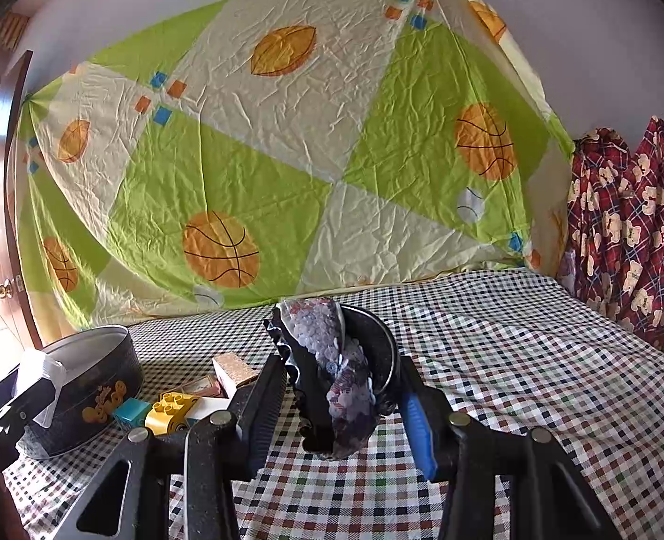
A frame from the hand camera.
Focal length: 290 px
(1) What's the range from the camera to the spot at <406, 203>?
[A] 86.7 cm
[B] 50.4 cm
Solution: B
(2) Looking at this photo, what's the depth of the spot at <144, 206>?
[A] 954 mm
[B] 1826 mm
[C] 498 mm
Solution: C
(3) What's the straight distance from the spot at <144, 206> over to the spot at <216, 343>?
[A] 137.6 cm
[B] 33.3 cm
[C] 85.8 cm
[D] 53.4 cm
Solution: B
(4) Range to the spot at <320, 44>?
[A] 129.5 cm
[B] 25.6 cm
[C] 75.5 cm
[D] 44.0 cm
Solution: D
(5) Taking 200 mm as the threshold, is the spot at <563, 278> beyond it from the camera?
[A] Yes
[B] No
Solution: A
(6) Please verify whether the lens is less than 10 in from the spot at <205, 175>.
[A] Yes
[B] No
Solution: B
